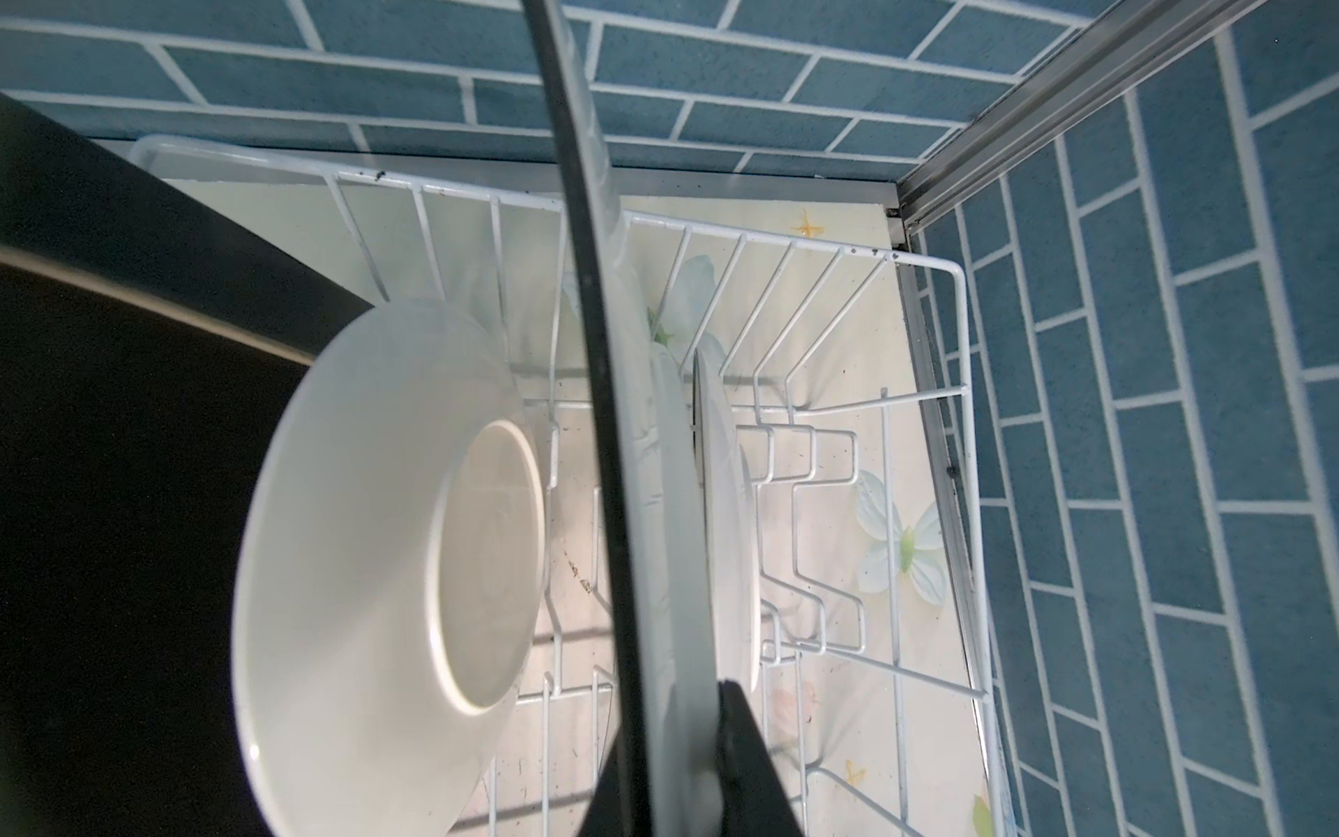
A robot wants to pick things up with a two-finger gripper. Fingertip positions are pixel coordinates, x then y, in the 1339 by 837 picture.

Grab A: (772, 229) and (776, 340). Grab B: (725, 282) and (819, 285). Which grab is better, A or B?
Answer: A

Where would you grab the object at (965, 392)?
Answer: [[771, 229], [822, 330]]

